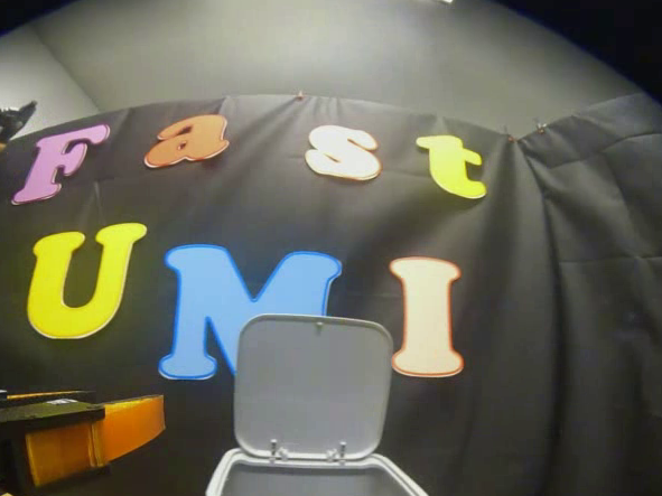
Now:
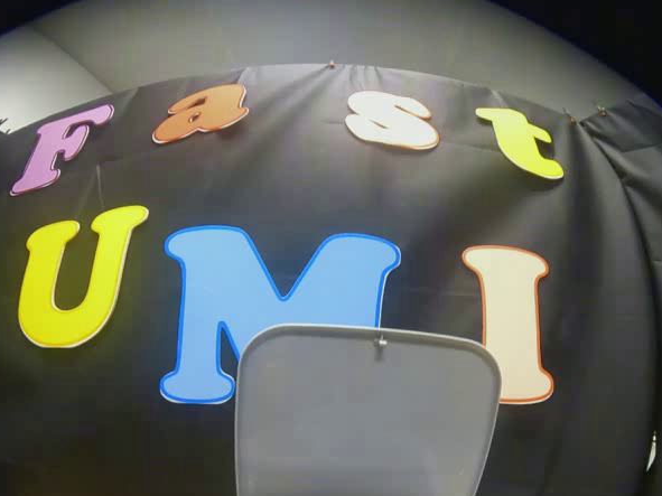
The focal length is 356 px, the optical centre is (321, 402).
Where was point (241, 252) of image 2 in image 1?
[223, 265]
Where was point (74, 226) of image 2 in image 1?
[79, 237]
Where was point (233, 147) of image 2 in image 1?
[215, 175]
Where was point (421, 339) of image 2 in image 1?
[345, 322]
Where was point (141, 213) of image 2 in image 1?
[140, 230]
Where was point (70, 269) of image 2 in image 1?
[77, 273]
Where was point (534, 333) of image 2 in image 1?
[446, 323]
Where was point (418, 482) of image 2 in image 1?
[347, 413]
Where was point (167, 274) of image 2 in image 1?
[165, 281]
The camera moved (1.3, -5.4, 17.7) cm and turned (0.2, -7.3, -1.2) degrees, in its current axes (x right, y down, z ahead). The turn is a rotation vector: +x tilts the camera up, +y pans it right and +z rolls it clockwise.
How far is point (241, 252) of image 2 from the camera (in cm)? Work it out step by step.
In image 1: (223, 265)
Lens distortion: too large to triangulate
Estimated depth: about 48.4 cm
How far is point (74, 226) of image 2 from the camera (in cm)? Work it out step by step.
In image 1: (79, 237)
Lens distortion: too large to triangulate
Estimated depth: about 47.0 cm
